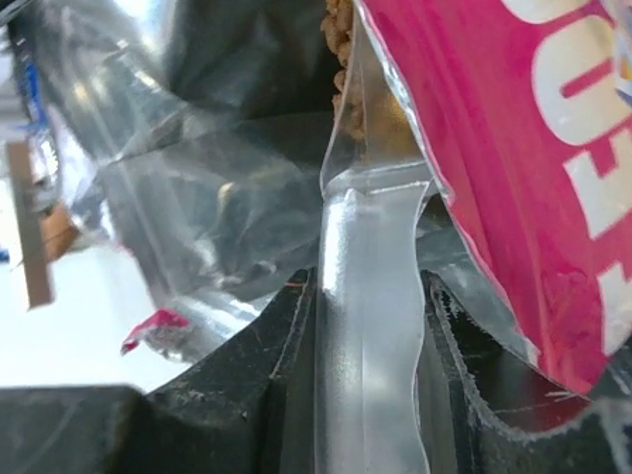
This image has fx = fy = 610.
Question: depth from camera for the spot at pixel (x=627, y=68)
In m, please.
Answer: I'd estimate 0.146 meters.

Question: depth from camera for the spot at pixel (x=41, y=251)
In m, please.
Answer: I'd estimate 1.345 meters.

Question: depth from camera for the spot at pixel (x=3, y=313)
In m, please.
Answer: I'd estimate 2.808 meters.

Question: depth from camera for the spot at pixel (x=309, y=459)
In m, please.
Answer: I'd estimate 0.108 meters.

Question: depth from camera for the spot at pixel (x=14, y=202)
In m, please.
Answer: I'd estimate 1.319 meters.

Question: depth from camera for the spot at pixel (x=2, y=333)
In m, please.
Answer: I'd estimate 2.733 meters.

